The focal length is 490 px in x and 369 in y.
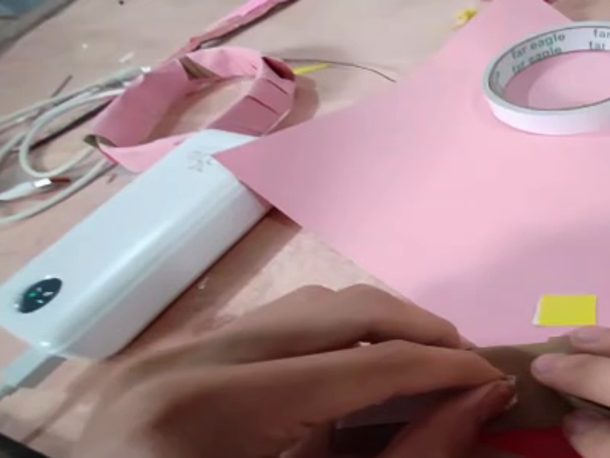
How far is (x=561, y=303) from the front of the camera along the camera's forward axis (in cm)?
15.6

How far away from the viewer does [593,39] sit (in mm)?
233

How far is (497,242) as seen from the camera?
0.191m

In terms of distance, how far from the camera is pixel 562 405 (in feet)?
0.437

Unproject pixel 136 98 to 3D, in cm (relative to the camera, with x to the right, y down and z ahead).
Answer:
(-9.4, -10.8, 40.7)

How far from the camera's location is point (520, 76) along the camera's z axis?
25.4 centimetres

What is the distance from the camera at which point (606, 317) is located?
0.143m

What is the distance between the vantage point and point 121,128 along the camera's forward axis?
40.2cm

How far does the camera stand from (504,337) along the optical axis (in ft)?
0.527

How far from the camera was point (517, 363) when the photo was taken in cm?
15.0

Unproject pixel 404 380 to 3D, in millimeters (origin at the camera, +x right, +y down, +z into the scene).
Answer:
(22, 51, 123)

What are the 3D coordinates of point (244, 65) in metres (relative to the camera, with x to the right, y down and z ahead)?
(-0.031, -0.140, 0.385)
